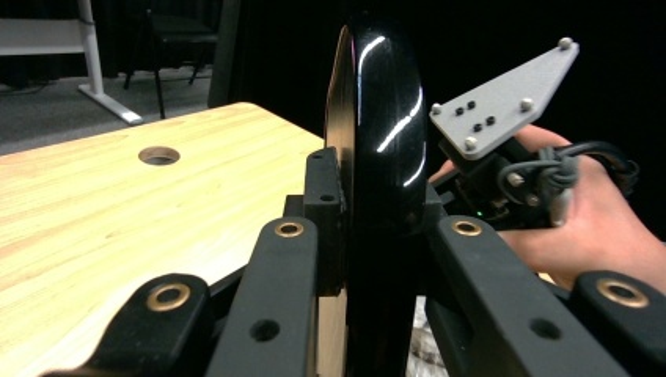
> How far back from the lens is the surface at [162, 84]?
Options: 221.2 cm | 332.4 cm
221.2 cm
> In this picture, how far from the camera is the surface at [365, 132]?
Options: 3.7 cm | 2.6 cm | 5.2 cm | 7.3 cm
7.3 cm
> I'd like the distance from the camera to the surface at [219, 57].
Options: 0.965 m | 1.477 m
1.477 m
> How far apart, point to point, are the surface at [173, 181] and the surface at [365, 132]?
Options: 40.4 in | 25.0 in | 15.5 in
15.5 in
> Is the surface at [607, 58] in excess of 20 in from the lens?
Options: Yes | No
Yes
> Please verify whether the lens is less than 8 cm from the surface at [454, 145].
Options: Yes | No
No
